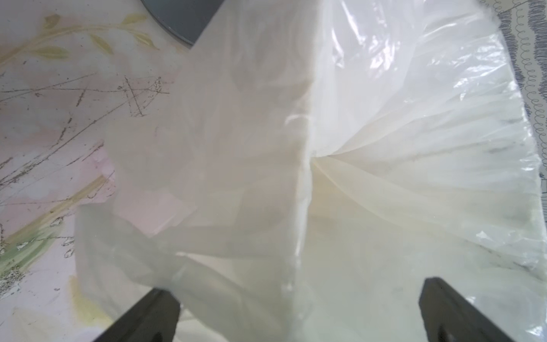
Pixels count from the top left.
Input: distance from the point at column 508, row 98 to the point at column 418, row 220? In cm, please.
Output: Somewhere around 11.2 cm.
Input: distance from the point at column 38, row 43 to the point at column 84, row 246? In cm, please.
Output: Somewhere around 19.6 cm.
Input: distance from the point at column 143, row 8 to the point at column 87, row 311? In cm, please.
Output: Somewhere around 31.9 cm.
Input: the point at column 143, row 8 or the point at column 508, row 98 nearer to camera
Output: The point at column 508, row 98 is closest.
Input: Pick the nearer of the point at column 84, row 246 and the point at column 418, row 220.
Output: That would be the point at column 418, row 220.
